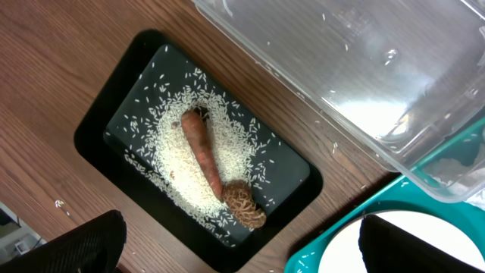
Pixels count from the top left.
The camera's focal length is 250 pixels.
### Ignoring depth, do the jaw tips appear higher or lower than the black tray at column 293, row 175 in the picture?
Lower

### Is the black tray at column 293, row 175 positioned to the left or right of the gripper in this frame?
Right

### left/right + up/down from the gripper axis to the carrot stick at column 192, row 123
60 mm to the left, 43 mm down

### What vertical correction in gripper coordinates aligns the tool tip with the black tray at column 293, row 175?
110 mm down

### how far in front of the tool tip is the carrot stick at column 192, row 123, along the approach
Approximately 200 mm

